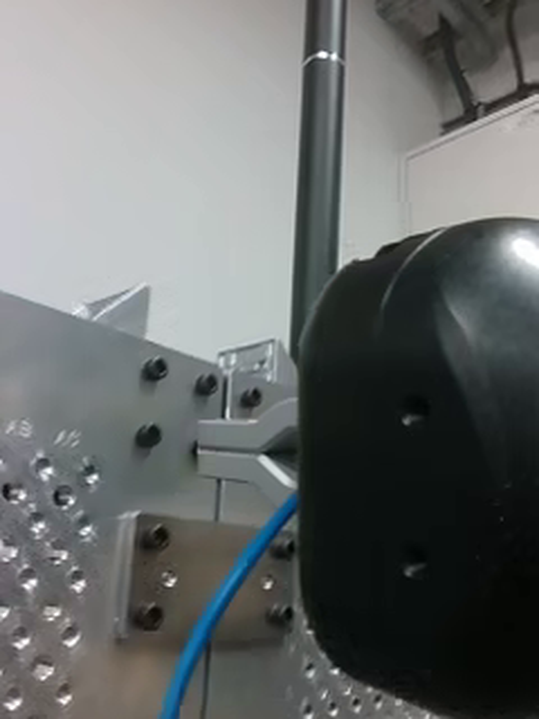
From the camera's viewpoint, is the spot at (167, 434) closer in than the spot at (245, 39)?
yes
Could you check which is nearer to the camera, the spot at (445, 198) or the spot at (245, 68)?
the spot at (245, 68)
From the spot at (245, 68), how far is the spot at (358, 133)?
0.4 m
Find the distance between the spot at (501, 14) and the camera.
1.9 m
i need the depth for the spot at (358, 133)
1.7 m
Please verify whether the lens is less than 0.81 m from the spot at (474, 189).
no
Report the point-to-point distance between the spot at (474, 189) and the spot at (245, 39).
0.6 m
